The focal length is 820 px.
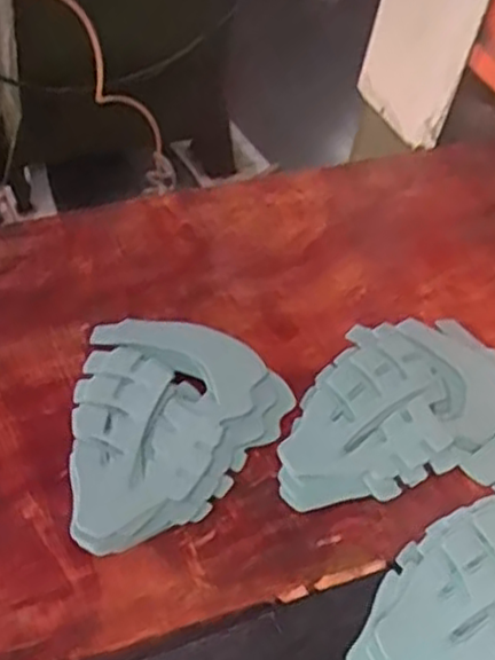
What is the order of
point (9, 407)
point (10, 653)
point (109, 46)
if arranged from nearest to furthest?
point (10, 653), point (9, 407), point (109, 46)

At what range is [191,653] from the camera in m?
0.479

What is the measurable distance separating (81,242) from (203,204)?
0.123 meters

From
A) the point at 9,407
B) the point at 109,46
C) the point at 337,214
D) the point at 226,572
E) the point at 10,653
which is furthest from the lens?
the point at 109,46

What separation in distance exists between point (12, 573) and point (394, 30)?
73.0cm

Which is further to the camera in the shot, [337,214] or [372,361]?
[337,214]

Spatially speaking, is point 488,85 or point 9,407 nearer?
point 9,407

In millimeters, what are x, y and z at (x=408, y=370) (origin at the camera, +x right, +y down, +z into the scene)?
(125, 34, 647)

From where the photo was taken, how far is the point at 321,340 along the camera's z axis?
68.2 centimetres

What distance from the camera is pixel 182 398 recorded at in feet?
1.997

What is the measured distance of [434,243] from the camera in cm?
78.7

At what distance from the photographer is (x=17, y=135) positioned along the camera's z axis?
1.972 meters

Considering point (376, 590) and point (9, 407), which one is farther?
point (9, 407)

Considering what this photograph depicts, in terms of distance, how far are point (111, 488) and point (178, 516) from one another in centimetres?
4.9

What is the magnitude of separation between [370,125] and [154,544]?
2.208 feet

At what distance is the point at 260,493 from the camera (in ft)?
1.888

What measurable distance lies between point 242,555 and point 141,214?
353 mm

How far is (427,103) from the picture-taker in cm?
91.3

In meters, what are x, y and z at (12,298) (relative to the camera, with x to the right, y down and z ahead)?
(-0.197, -0.024, 0.678)

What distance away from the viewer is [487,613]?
507mm

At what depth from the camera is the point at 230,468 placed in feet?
1.901

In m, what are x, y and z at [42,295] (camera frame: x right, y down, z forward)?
(-0.172, -0.027, 0.679)

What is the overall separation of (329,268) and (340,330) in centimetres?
7.8
